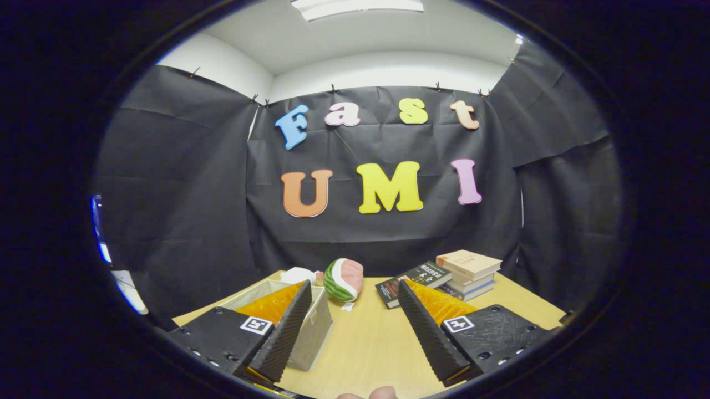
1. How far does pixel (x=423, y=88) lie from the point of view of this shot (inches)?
38.9 in
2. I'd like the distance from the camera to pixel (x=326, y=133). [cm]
105.9 cm
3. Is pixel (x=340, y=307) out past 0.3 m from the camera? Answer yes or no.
yes
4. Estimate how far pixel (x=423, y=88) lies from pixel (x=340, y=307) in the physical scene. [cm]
155.8 cm
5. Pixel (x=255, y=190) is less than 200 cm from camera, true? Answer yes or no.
yes
